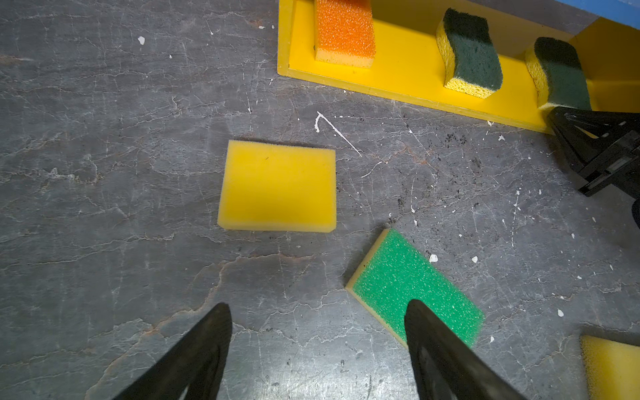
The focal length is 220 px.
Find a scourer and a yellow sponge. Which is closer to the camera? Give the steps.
Scourer: pixel (465, 46), depth ≈ 28.7 cm
Yellow sponge: pixel (278, 184), depth ≈ 19.6 cm
Compare the depths: 19.6 < 28.7
Closer: yellow sponge
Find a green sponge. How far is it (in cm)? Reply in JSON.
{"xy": [552, 60], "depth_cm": 32.2}
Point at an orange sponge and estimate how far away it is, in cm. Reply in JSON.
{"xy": [345, 42], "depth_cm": 25.4}
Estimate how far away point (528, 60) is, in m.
0.337
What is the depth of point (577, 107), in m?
0.307
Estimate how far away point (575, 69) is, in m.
0.324
